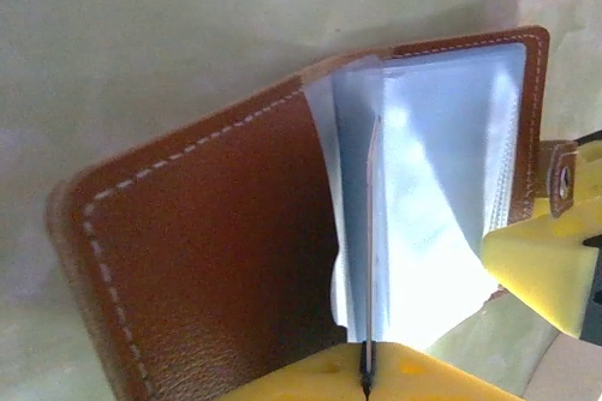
Prompt: Is the thin dark credit card at (370, 241) at a distance of less than 1.2 centimetres from the tips of the gripper fingers? True or false?
Response: False

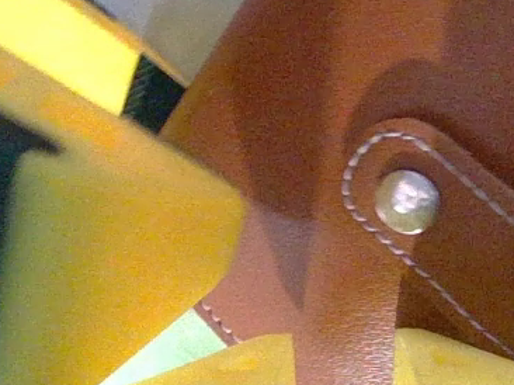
Prompt: Is the snap at (406, 201) at a distance of less than 6.9 centimetres from the tips of the gripper fingers? True or false?
Response: True

